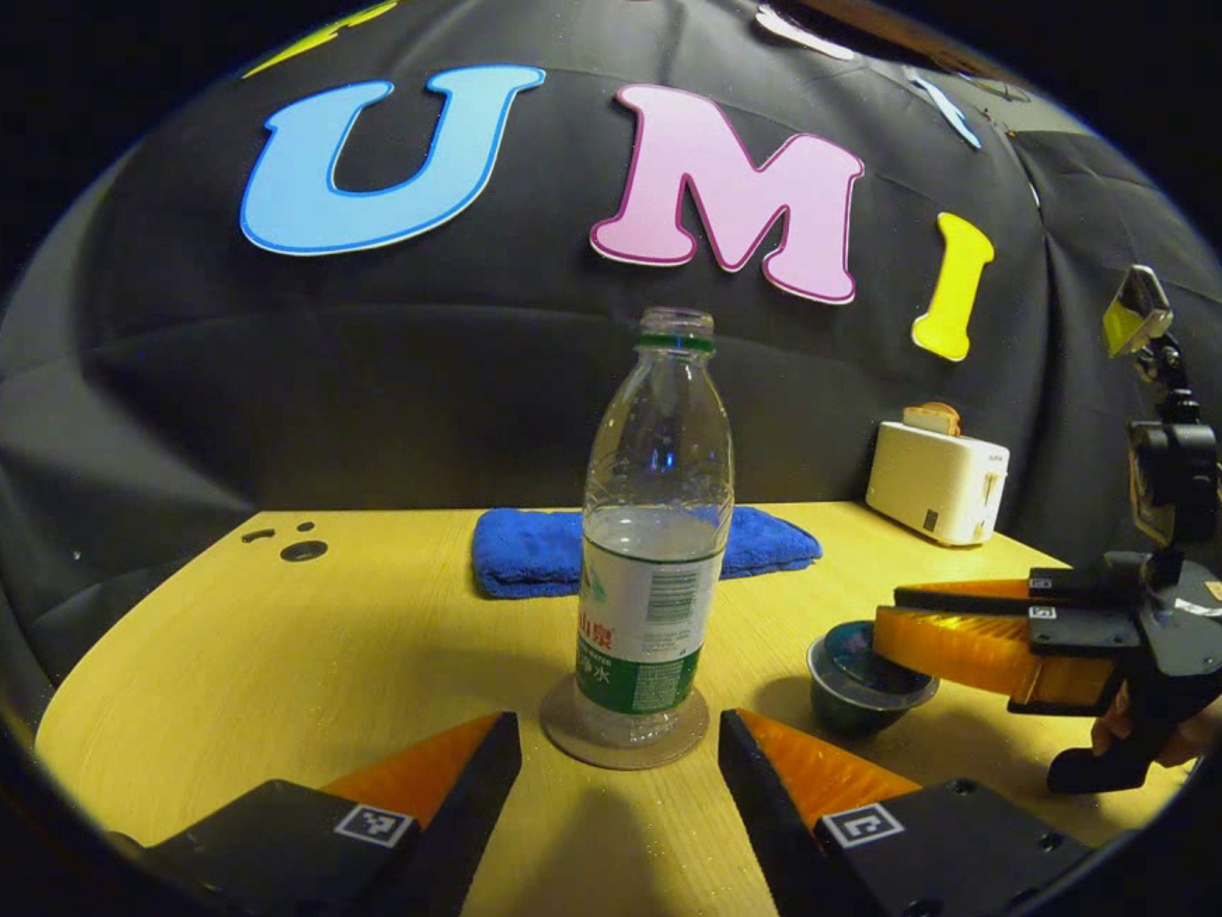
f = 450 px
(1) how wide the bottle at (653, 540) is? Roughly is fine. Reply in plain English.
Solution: In reality, the bottle at (653, 540) is 5 cm wide.
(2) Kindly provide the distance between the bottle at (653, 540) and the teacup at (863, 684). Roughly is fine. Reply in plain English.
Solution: The direct distance between the bottle at (653, 540) and the teacup at (863, 684) works out to 14 cm.
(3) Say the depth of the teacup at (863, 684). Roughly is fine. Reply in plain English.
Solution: Relative to the camera, the teacup at (863, 684) sits at a depth of 18 cm.
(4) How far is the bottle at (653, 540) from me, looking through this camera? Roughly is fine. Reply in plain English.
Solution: In camera coordinates, the bottle at (653, 540) has a depth of 16 cm.
